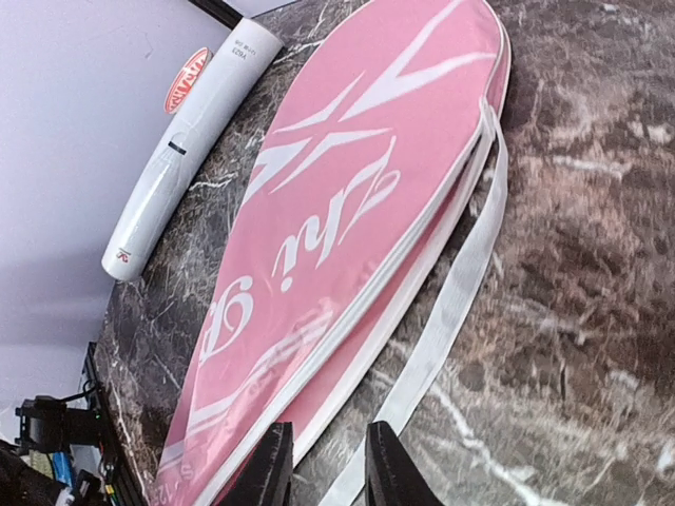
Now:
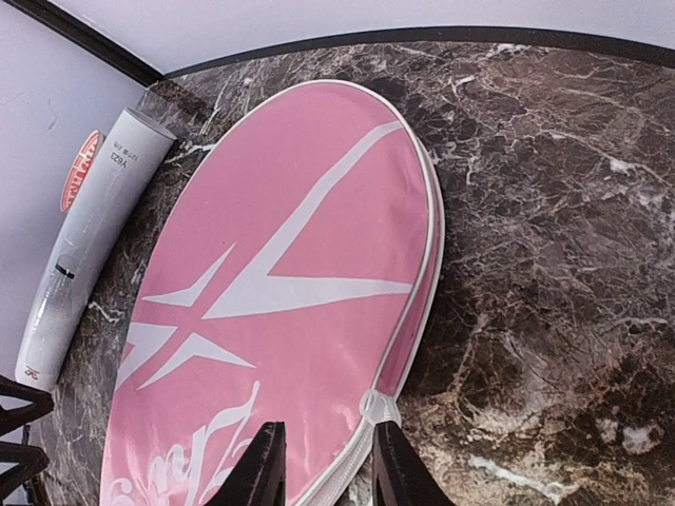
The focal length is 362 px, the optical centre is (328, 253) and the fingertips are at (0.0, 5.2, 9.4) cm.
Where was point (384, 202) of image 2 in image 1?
[472, 23]
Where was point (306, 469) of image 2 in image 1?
[441, 161]
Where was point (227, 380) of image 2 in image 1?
[365, 148]
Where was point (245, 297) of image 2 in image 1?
[378, 95]
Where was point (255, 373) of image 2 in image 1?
[392, 132]
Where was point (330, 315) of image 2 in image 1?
[447, 78]
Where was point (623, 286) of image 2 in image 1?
[622, 57]
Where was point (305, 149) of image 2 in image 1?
[411, 13]
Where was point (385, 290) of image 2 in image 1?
[481, 56]
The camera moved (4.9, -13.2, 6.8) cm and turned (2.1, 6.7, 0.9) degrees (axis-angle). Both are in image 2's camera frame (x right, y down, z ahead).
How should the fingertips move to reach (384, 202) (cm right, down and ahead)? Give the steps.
In image 1: (472, 23)
Lens distortion: too large to triangulate
Depth: about 15.2 cm
Right of the camera = (x - centre x) * depth / focal length = (384 - 328) * 15.2 / 362 = 2.4 cm
Down from the camera = (y - centre y) * depth / focal length = (202 - 253) * 15.2 / 362 = -2.1 cm
From the fingertips = (right, down, depth) - fingertips = (2.4, -2.1, 15.2) - (0.0, 5.2, 9.4) = (2.4, -7.3, 5.8) cm
Would closing now pinch that exact spot? no
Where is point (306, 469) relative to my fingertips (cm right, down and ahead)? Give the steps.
In image 1: (441, 161)
Lens distortion: too large to triangulate
Depth: about 13.0 cm
Right of the camera: about -0.9 cm
Down from the camera: about 8.8 cm
From the fingertips = (right, down, depth) - fingertips = (-0.9, 8.8, 13.0) - (0.0, 5.2, 9.4) = (-0.9, 3.6, 3.6) cm
Would closing now pinch that exact spot? no
